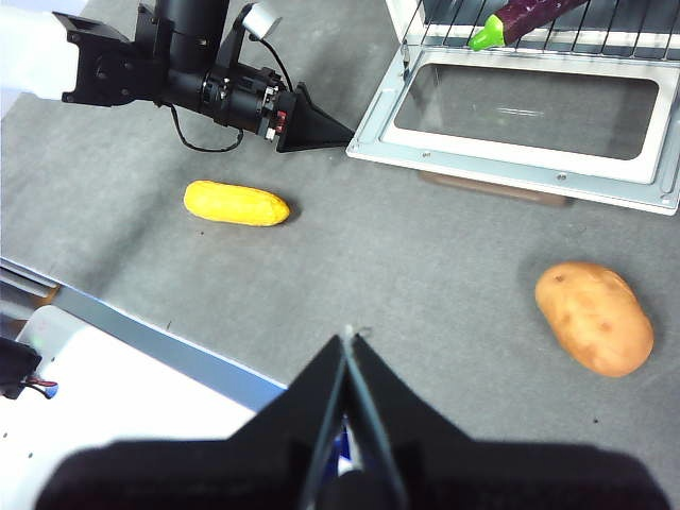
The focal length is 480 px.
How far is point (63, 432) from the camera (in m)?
0.51
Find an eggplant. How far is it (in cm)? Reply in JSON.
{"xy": [526, 19], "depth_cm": 41.3}
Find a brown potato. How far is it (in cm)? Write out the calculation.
Position in the image: (592, 317)
Edge pixels: (557, 340), (633, 294)
Span in the image = sqrt((633 - 557)**2 + (340 - 294)**2) = 89 px
True span ~ 6.1 cm
Distance from the camera = focal length * true span / span in the image = 480 * 6.1 / 89 = 32.9 cm
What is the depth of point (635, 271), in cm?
39.6
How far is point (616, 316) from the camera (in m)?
0.33
